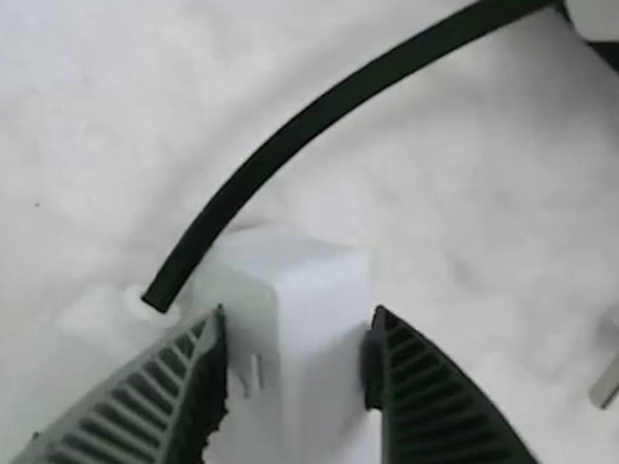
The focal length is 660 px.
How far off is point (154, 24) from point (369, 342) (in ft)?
0.230

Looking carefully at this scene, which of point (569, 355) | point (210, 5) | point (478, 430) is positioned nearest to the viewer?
point (478, 430)

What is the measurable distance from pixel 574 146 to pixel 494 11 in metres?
0.039

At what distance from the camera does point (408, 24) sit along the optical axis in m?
0.121

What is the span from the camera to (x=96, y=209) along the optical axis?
13.3cm

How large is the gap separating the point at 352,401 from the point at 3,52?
92mm

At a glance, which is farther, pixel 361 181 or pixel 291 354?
pixel 361 181

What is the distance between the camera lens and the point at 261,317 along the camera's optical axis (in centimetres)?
11.1

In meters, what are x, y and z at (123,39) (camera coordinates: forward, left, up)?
(0.122, 0.035, 0.036)

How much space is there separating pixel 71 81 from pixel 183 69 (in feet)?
0.072

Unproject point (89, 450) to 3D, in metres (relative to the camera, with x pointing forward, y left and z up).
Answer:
(0.091, 0.030, -0.030)

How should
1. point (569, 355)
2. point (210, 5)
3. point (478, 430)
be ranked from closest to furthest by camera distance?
point (478, 430) → point (210, 5) → point (569, 355)

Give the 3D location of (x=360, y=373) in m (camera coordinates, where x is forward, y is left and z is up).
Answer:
(0.119, -0.009, -0.025)

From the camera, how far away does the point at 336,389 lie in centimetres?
11.6

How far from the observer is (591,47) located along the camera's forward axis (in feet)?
0.396

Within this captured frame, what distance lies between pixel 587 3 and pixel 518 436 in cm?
6.6

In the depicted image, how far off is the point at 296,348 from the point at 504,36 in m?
0.067

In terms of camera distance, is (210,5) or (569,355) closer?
(210,5)

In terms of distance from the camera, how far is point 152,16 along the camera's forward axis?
12.1 cm

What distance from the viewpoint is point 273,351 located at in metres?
0.110

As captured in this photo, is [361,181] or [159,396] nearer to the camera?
[159,396]

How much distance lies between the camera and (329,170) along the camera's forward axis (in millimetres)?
130

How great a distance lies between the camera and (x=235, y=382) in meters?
0.121
